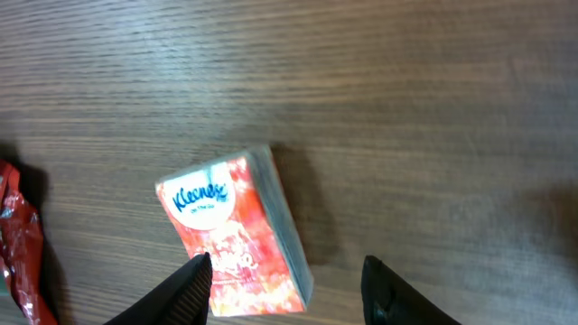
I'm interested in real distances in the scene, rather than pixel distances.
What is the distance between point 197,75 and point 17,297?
8.17 inches

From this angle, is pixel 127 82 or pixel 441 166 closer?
pixel 441 166

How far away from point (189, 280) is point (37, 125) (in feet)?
0.564

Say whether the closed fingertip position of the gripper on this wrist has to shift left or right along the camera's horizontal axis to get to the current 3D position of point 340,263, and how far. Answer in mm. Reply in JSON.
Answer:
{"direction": "right", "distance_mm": 28}

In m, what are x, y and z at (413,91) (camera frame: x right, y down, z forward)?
(0.052, -0.029, 0.120)

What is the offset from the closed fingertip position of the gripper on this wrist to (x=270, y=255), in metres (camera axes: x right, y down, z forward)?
(-0.006, 0.005, 0.029)

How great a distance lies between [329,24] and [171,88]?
8.3 cm

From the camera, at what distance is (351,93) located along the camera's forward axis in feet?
0.416

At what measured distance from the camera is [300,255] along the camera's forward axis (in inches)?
5.43

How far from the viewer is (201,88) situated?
0.144 m

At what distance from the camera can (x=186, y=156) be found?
0.157 metres

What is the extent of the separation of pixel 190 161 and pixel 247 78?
0.055 meters

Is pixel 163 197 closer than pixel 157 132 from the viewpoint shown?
Yes

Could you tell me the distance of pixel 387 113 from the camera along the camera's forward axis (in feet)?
0.410

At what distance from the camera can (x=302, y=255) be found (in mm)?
140

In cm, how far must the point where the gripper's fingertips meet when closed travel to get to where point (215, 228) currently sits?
4.4

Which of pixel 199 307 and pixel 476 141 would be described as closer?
pixel 199 307

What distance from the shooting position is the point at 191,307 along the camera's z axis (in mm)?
77

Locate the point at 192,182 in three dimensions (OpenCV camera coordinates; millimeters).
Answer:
(-40, 9, 124)

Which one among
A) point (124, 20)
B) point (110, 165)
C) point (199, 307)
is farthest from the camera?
point (110, 165)

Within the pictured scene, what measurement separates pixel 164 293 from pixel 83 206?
0.158m

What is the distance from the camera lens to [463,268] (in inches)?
5.29

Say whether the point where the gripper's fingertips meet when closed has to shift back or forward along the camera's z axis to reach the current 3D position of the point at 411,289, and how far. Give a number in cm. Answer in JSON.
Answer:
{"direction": "back", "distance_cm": 2.5}

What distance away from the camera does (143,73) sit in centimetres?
15.0

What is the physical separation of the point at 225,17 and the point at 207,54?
1.9cm

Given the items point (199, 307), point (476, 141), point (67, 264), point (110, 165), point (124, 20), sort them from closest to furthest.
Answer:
point (199, 307), point (476, 141), point (124, 20), point (110, 165), point (67, 264)

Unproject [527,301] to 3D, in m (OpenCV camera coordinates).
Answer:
(0.109, 0.063, 0.131)
